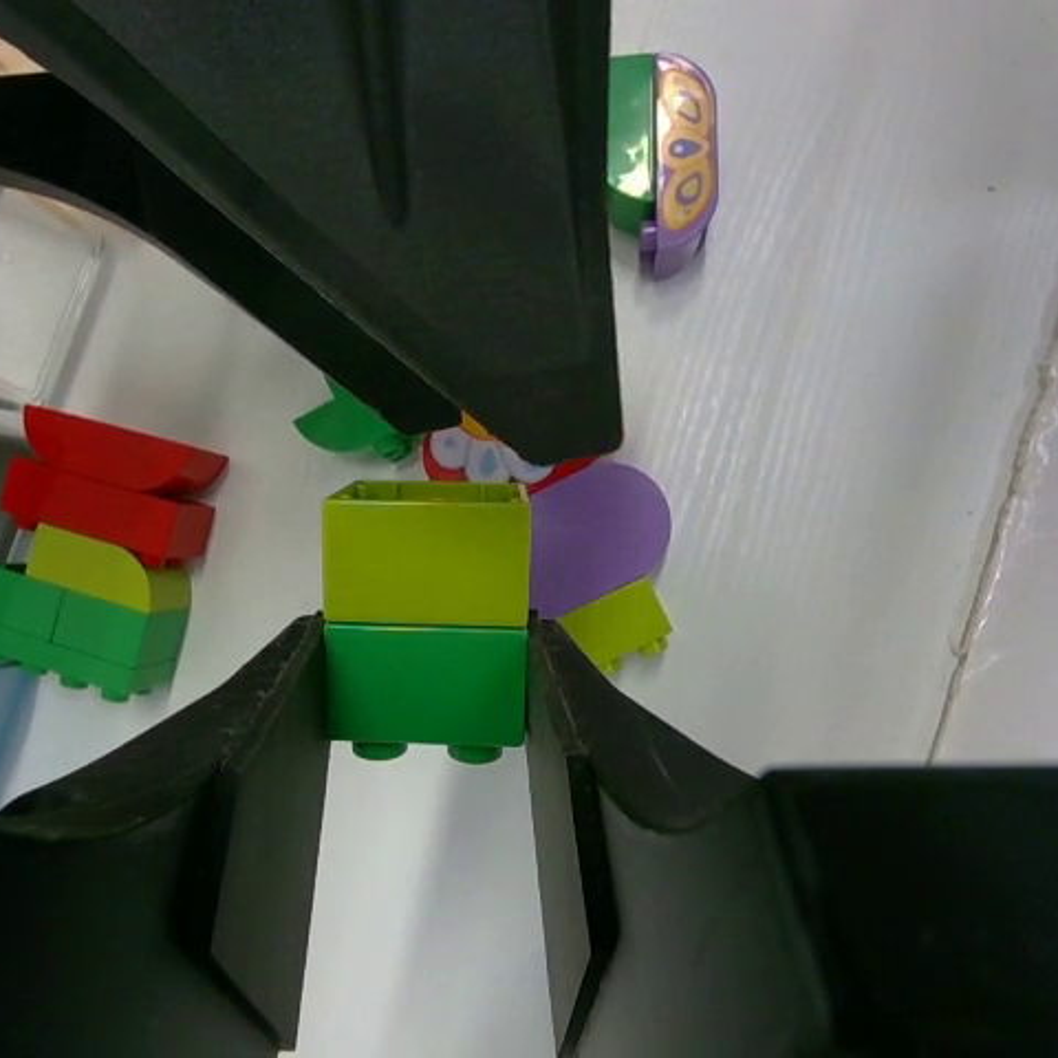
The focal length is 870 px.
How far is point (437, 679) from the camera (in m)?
0.134
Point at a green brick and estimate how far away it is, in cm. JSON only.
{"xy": [402, 684], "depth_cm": 13.4}
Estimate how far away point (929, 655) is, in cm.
28.4
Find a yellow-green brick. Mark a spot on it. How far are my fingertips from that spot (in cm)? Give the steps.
Where the fingertips would meet: pixel (427, 637), depth ≈ 14.9 cm
Yellow-green brick: pixel (417, 552), depth ≈ 13.0 cm
Ahead = object depth - fingertip depth = 13.0 - 14.9 = -1.9 cm
Right of the fingertips ≈ -0.1 cm
Down from the fingertips ≈ -1.5 cm
Total distance = √(ahead² + right² + down²) = √((-1.9)² + (-0.1)² + (-1.5)²) = 2.4 cm
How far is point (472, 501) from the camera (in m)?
0.142
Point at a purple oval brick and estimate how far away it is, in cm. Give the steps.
Position in the image: (602, 523)
Edge pixels: (564, 478), (616, 590)
Span in the image = √((616 - 564)² + (590 - 478)²) = 123 px
Actual span ≈ 3.8 cm
Depth = focal length · actual span / span in the image = 870 · 3.8 / 123 = 26.9 cm
